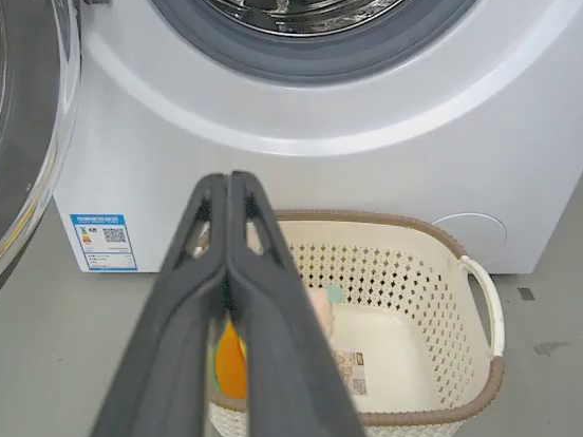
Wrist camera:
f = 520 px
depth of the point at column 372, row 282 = 67 centimeters
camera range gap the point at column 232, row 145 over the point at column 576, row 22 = 9 centimeters
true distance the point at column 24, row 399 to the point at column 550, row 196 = 65 centimeters
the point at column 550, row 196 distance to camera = 61 centimeters
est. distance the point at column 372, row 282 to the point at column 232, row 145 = 26 centimeters
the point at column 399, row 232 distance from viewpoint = 62 centimeters
